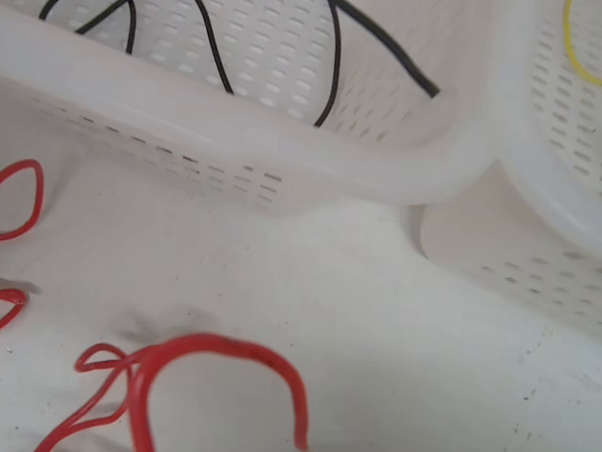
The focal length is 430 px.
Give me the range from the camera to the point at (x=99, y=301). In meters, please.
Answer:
The depth is 0.175 meters.
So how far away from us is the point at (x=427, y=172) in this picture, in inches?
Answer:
Estimated at 4.4 inches.
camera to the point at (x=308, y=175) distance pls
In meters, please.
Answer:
0.106 meters.
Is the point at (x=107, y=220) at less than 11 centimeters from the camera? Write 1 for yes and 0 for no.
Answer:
0
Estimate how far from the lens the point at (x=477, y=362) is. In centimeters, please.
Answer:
The point at (x=477, y=362) sits about 21.5 centimeters away.
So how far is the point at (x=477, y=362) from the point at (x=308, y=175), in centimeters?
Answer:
About 15.4 centimeters apart.
